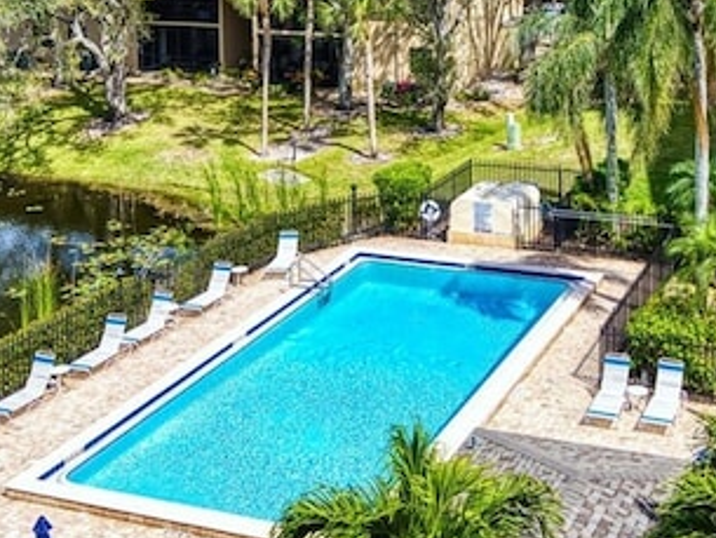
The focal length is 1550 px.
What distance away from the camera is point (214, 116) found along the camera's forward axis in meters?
50.8

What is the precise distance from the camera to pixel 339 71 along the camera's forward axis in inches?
2124

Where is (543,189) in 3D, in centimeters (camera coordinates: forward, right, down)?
(3883, 461, -199)

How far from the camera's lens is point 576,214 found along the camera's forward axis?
3349 cm

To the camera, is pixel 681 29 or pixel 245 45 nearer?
pixel 681 29

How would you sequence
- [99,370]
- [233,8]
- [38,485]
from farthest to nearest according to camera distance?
[233,8] → [99,370] → [38,485]

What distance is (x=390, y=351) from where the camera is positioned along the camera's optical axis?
95.8 feet

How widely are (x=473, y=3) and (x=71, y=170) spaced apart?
48.6ft

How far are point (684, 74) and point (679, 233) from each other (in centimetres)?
385

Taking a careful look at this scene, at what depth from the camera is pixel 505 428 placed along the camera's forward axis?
24452mm

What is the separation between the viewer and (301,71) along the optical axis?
54264 millimetres

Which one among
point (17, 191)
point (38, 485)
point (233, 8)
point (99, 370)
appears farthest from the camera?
point (233, 8)

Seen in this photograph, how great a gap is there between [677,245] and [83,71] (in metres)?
34.5

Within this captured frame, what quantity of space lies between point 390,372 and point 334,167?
57.4 ft

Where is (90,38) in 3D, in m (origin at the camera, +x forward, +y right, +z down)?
(54.54, -9.51, -8.18)

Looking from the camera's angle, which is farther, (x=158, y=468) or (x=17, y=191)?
(x=17, y=191)

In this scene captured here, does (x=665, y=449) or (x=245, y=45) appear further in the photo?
(x=245, y=45)

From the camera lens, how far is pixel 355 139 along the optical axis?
156 feet

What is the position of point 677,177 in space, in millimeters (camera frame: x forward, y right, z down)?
(37575, 7644, -2201)

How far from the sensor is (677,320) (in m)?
26.6

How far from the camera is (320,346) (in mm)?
29345

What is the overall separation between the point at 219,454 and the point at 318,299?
763 centimetres

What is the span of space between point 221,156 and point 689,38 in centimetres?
1978
